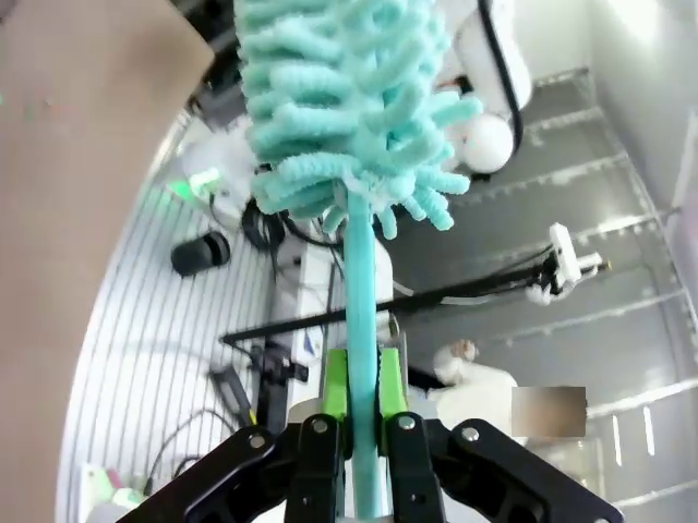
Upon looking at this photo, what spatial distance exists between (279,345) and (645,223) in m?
2.990

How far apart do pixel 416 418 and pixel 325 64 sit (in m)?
0.109

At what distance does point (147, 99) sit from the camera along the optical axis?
2.080 ft

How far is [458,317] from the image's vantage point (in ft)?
10.000

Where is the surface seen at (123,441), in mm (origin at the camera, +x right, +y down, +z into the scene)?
(-400, 280, 555)

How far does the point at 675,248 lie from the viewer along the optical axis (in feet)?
7.889

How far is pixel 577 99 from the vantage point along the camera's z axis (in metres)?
3.393

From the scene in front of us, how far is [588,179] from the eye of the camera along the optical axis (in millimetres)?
2990

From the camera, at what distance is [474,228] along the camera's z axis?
11.183 feet

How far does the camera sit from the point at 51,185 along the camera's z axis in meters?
0.424

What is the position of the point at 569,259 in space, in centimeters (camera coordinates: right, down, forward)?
(26.4, -2.4, 44.0)

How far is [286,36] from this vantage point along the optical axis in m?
0.102

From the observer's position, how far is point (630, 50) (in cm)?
213.1

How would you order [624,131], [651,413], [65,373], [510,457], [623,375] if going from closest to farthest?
[510,457] → [65,373] → [651,413] → [623,375] → [624,131]

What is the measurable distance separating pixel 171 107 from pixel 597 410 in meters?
2.566

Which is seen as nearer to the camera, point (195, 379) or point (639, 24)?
point (195, 379)

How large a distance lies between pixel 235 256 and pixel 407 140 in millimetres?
968

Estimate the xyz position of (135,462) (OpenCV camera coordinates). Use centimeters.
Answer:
(-38.5, 32.1, 56.0)

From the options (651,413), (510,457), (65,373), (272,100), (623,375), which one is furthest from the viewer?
(623,375)

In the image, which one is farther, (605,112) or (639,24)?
(605,112)

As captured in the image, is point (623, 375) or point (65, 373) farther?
point (623, 375)

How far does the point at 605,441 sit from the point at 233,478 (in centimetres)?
251.4

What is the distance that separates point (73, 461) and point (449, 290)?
640 mm
